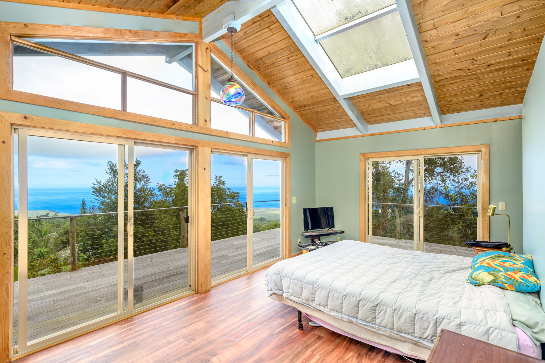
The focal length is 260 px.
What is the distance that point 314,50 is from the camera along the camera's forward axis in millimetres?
3545

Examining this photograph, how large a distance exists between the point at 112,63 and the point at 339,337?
3.46 meters

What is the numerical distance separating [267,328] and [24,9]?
11.4 ft

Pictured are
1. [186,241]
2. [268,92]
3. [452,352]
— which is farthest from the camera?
[268,92]

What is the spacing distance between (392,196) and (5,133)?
193 inches

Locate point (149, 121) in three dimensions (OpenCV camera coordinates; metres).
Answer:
(-1.34, -0.65, 2.88)

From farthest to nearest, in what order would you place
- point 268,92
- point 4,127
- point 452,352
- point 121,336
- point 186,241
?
point 268,92 → point 186,241 → point 121,336 → point 4,127 → point 452,352

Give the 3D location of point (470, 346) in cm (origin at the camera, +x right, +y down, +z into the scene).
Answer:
(89, 75, 119)

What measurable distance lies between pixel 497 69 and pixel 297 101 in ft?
8.73

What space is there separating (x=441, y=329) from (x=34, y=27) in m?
3.59

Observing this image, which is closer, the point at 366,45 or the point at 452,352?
the point at 452,352

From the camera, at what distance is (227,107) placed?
12.4ft

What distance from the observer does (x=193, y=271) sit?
336 centimetres

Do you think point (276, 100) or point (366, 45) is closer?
point (366, 45)

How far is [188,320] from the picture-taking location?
2680 millimetres

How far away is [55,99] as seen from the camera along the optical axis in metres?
2.28

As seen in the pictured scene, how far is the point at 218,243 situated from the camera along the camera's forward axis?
3686 mm

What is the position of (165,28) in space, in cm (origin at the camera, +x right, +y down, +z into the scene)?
(-123, -176, 303)

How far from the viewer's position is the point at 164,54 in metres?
3.13

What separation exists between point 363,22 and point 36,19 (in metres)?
3.25

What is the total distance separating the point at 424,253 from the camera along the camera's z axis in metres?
3.24

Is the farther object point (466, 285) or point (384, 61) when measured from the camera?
point (384, 61)

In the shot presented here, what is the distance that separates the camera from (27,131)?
2197mm
